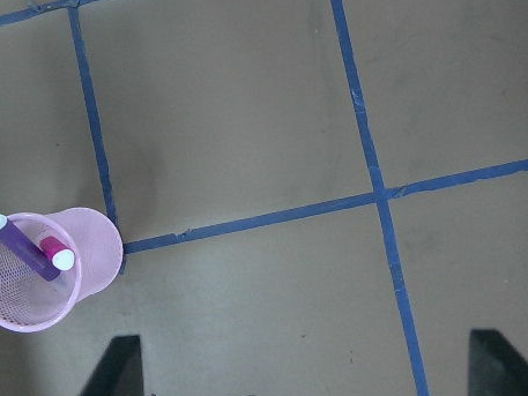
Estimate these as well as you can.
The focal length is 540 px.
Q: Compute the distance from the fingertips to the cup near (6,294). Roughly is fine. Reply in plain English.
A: It measures 36 centimetres.
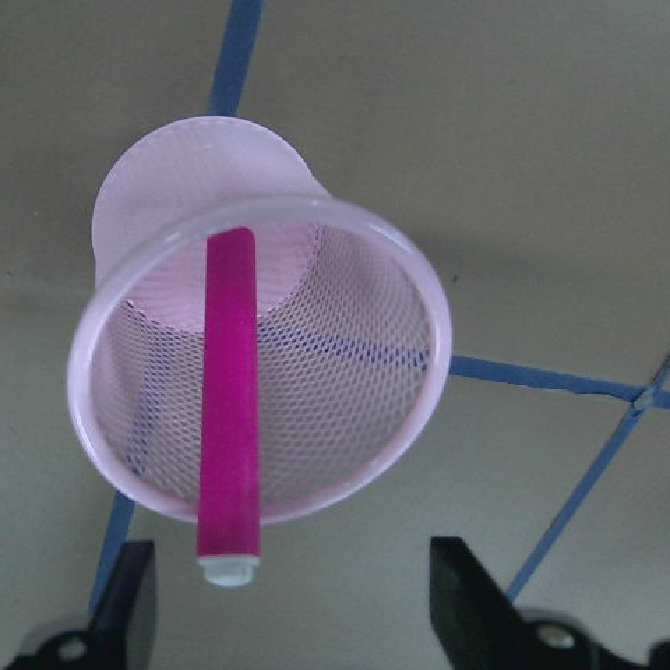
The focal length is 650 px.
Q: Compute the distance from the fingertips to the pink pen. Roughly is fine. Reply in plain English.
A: It measures 4 centimetres.
